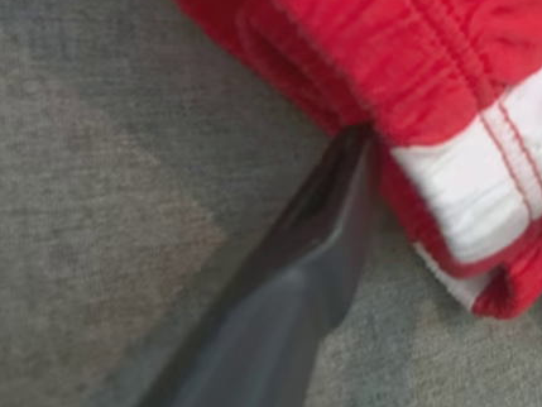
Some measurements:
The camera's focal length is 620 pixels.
Need depth of the surface at 191,142 from the camera. In cm, please.
About 12.5 cm.

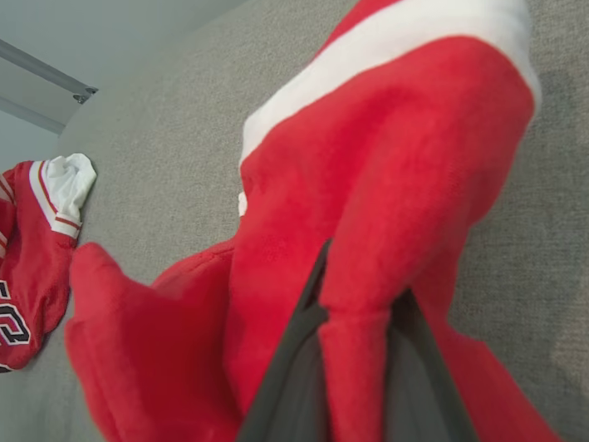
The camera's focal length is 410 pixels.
Need depth of the surface at 557,69 from the camera. In cm, please.
About 13.6 cm.

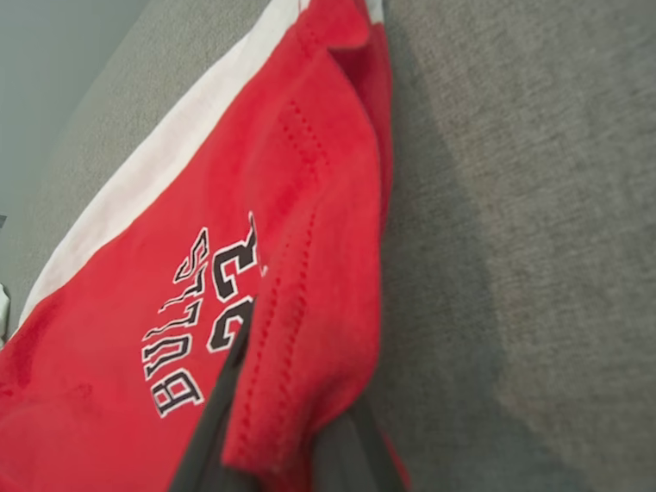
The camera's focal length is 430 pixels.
Need depth of the surface at 569,228 from the camera. In cm, please.
About 8.5 cm.

